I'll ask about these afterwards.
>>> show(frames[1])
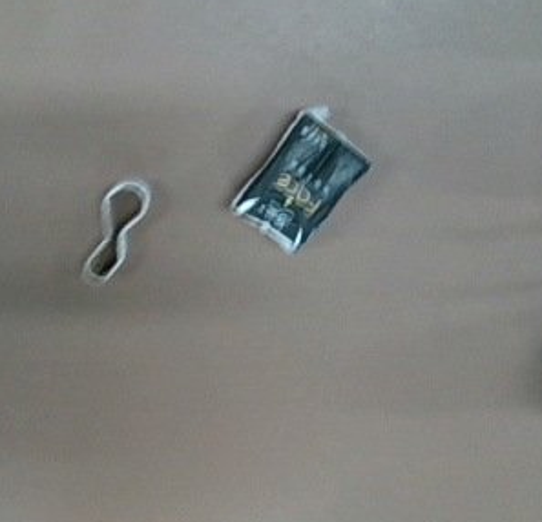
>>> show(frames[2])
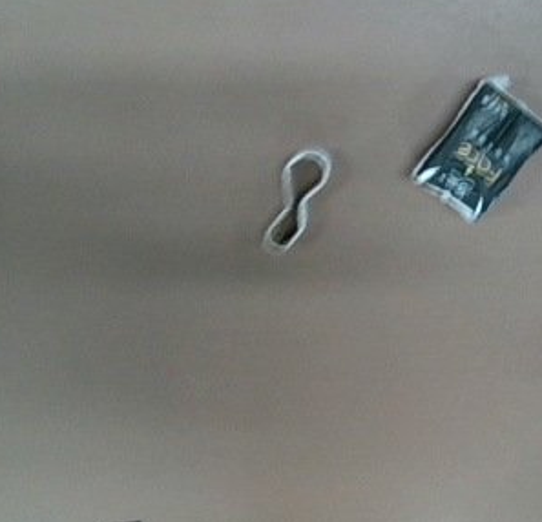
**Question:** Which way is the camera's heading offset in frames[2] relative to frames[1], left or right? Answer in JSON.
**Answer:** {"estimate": "left"}

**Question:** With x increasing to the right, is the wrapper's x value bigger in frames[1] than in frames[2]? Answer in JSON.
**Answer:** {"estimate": "no"}

